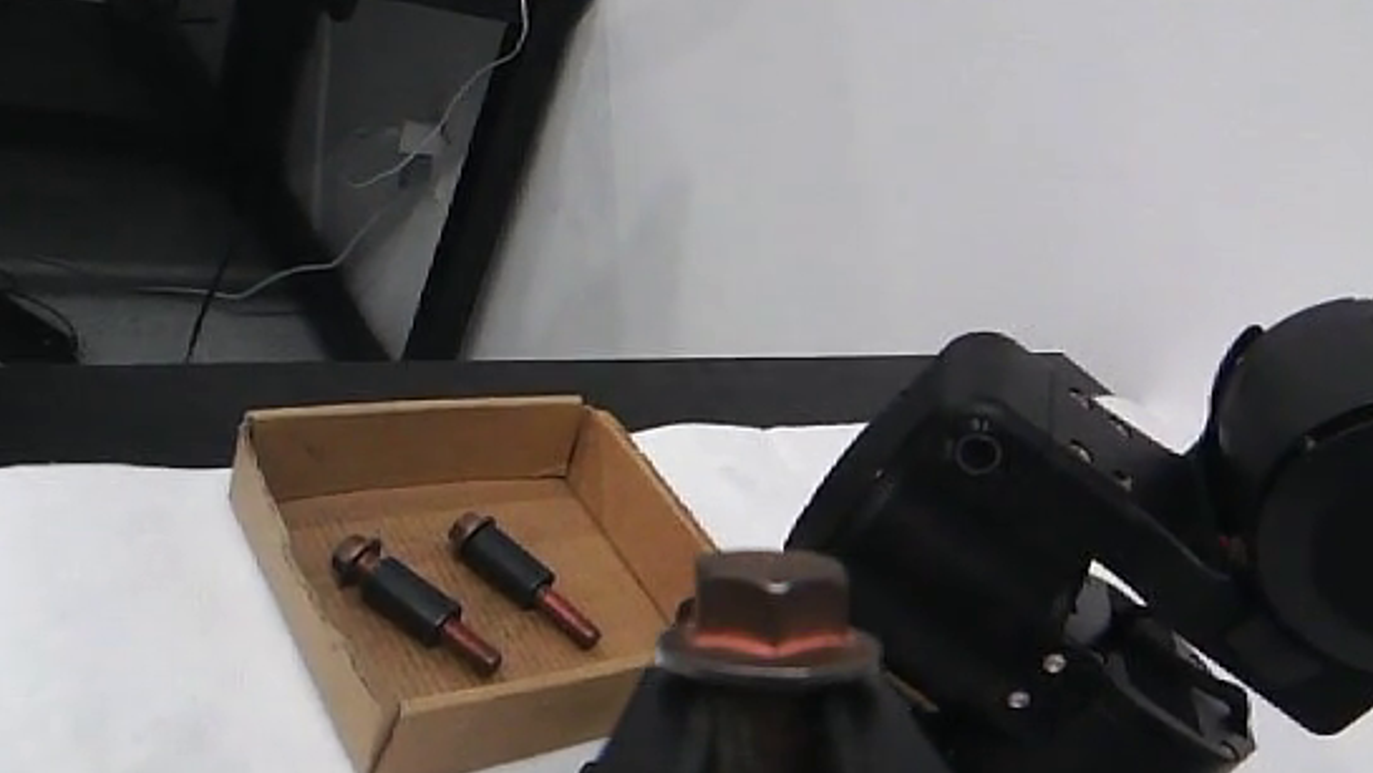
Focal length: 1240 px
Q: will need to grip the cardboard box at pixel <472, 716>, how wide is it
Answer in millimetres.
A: 165 mm
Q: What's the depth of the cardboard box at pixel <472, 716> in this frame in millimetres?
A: 398 mm
